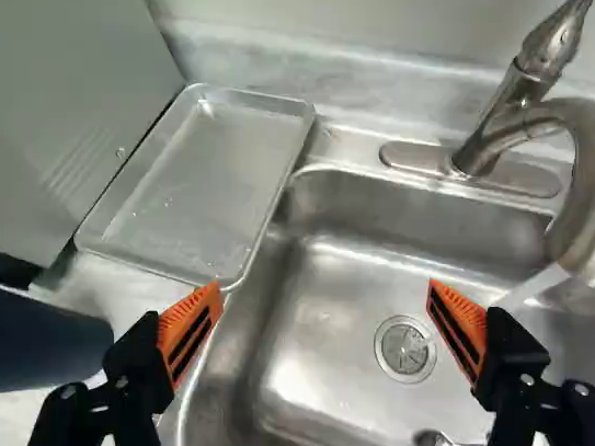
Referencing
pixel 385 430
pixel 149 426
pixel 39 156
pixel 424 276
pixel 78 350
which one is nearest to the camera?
pixel 149 426

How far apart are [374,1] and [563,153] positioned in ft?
1.130

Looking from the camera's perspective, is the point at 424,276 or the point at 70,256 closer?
the point at 70,256

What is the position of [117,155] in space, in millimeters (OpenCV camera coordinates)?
(-239, -91, 367)

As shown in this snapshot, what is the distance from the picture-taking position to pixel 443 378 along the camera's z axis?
40.6 cm

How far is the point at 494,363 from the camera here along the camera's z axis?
0.100 metres

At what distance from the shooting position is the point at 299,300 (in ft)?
1.578

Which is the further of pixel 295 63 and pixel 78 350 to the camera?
pixel 295 63

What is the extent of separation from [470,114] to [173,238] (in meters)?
0.449

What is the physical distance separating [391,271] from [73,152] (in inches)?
19.51

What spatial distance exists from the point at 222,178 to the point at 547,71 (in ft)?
1.264

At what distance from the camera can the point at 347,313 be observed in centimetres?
46.7

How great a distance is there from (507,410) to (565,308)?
0.464 m

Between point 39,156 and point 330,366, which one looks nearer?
point 39,156

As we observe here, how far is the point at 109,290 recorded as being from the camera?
327mm

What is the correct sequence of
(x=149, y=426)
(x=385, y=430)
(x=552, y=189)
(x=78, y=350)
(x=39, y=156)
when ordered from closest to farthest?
(x=149, y=426), (x=78, y=350), (x=39, y=156), (x=552, y=189), (x=385, y=430)

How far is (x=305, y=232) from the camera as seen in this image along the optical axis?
0.479 m

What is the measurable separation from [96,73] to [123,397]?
355 millimetres

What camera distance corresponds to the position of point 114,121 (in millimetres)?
352

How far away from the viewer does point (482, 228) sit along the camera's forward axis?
0.362m

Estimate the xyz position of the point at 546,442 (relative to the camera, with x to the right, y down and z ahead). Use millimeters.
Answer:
(375, 332, 334)

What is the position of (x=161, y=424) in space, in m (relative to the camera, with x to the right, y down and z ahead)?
(-0.136, 0.203, 0.266)

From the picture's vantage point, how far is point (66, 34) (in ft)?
0.886
